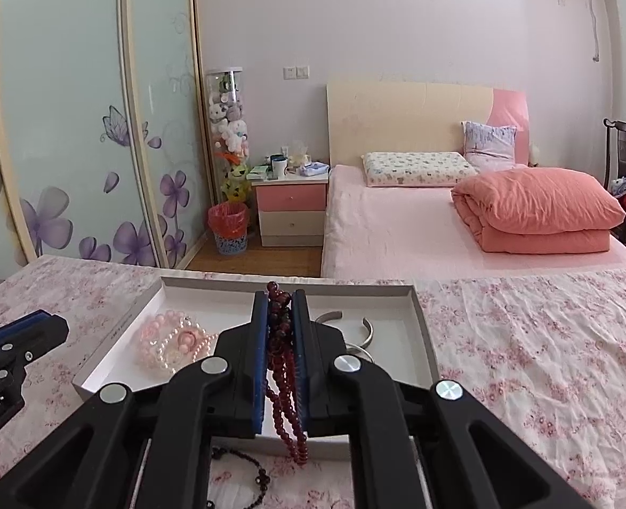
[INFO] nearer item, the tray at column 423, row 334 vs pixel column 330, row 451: pixel column 330, row 451
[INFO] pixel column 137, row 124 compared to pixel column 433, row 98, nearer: pixel column 137, row 124
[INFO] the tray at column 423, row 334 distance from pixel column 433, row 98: 2.04 m
